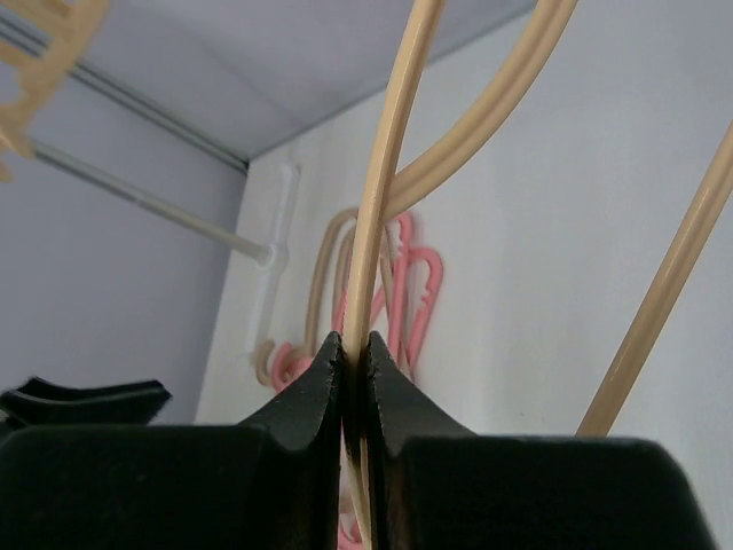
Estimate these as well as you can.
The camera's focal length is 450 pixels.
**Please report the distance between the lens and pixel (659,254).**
around 39.3 centimeters

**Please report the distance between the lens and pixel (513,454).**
around 3.3 centimeters

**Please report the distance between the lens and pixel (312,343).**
around 64.6 centimeters

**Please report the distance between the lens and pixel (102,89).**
around 82.5 centimeters

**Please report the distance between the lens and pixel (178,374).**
around 87.4 centimeters

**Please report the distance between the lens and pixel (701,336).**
around 35.4 centimeters

